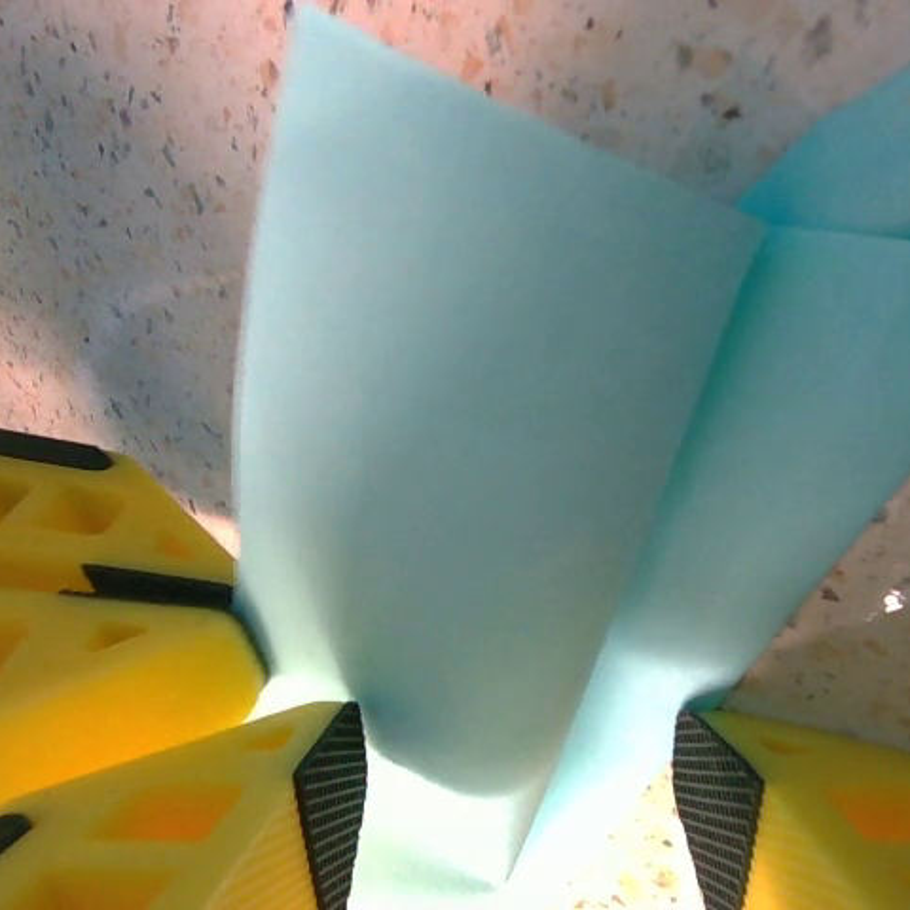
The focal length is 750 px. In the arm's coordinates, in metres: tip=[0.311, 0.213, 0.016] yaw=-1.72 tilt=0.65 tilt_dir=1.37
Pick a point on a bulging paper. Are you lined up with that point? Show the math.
Bulging paper: pixel (476, 418)
Going straight down, the gripper lands at: (551, 713)
Gap right in the picture ≈ -0.009 m
Gap up in the picture ≈ 0.040 m
Picture right, in the arm's axes = (cos(yaw), sin(yaw)) = (cos(-1.72), sin(-1.72)) = (-0.149, -0.989)
Picture up, in the arm's axes = (-sin(yaw), cos(yaw)) = (0.989, -0.149)
Move = gap right · picture right + gap up · picture up = -0.009 · (-0.149, -0.989) + 0.040 · (0.989, -0.149) = (0.041, 0.003) m
New position = tip + move = (0.311, 0.213) + (0.041, 0.003) = (0.352, 0.216) m
Distance to move = √(0.041² + 0.003²) = 0.041 m
Lined up (within 0.02 m)? 0.041 ≥ 0.02, so no
